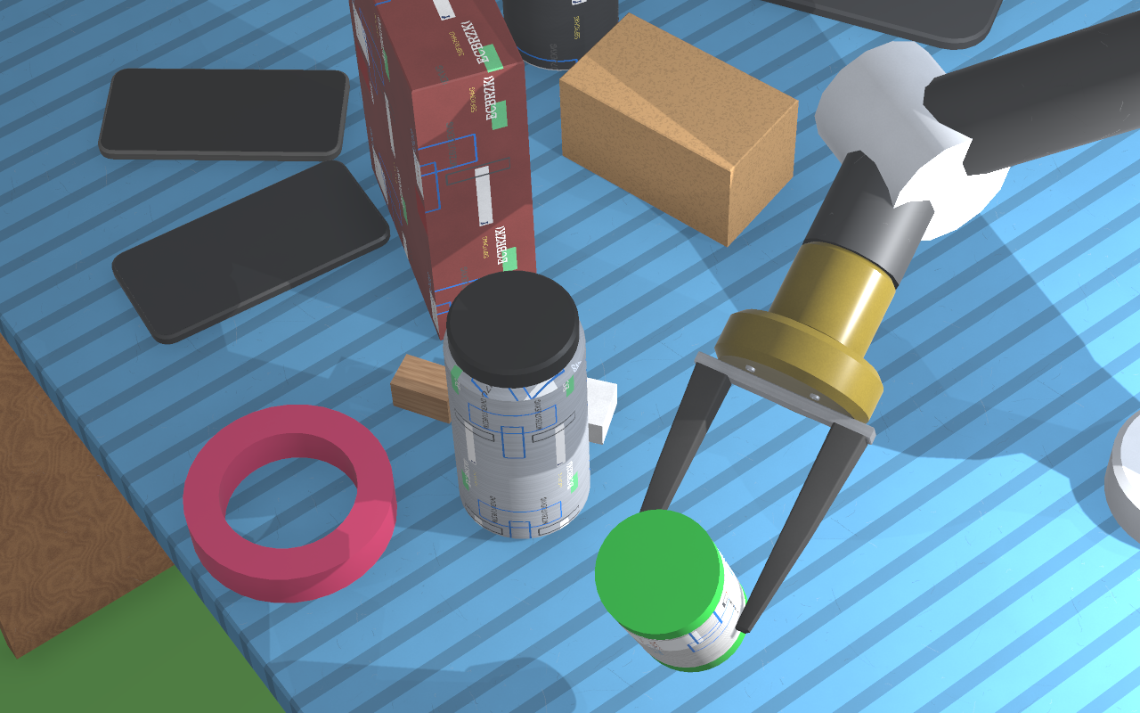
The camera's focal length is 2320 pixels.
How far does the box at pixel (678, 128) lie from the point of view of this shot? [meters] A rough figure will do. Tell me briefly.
Around 1.4 metres.

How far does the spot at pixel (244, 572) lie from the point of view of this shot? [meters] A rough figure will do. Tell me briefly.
Around 1.2 metres.

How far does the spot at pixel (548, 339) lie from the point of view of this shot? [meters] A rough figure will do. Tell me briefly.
Around 1.2 metres.

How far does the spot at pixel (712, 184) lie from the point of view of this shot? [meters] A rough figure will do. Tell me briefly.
Around 1.4 metres.

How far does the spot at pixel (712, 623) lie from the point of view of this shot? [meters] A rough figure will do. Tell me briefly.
Around 1.0 metres.

